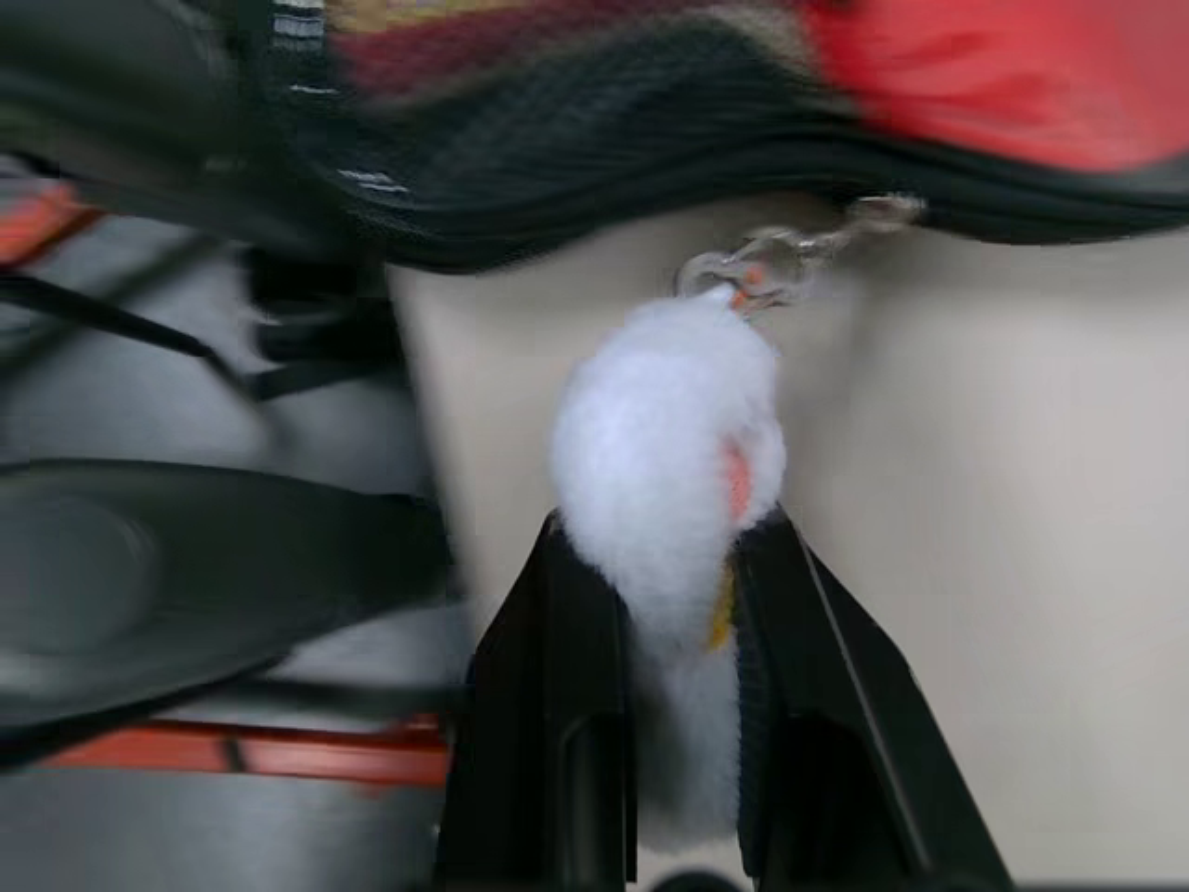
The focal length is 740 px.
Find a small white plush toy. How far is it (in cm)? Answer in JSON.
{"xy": [666, 435], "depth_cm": 7.0}
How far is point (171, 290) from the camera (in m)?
0.890
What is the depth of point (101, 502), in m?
0.242
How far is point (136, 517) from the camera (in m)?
0.251
